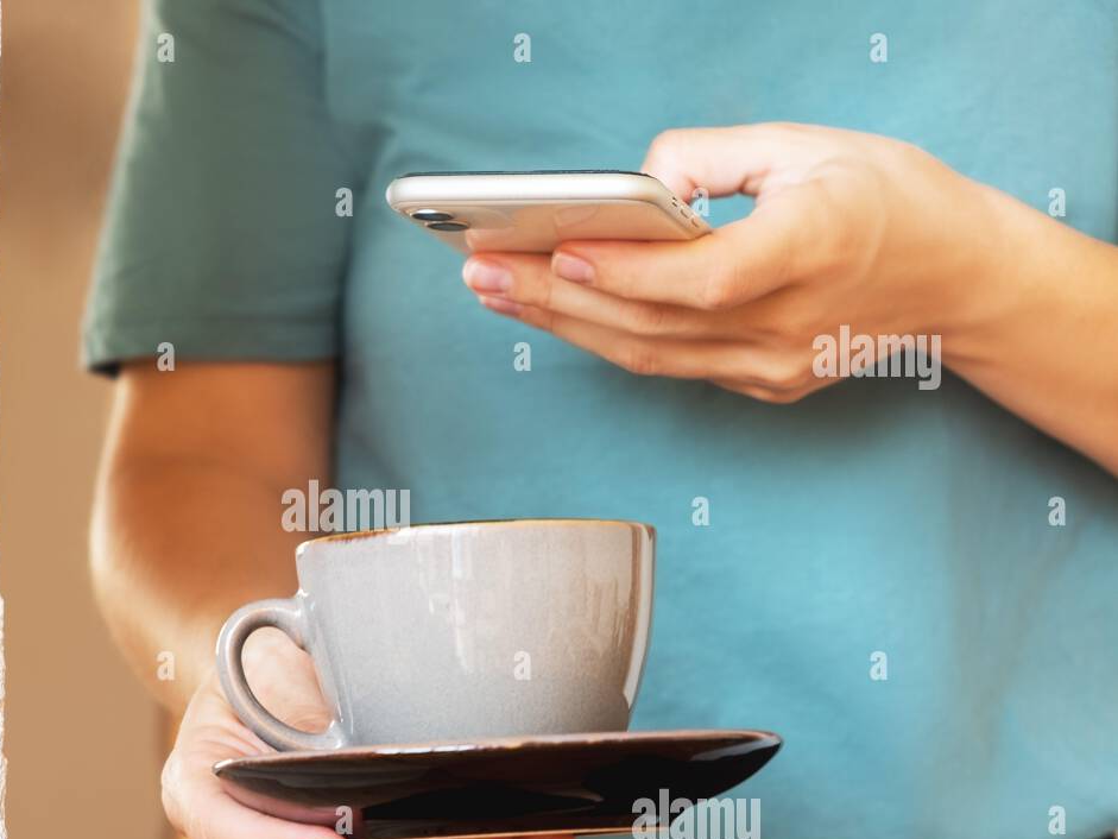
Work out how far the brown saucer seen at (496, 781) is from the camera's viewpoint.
57.0 centimeters

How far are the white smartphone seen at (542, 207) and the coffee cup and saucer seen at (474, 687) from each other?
14.4 centimeters

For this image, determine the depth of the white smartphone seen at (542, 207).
66.7 centimeters

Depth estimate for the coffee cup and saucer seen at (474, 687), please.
64.0 centimeters

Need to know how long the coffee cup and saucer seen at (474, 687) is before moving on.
15.9 centimeters

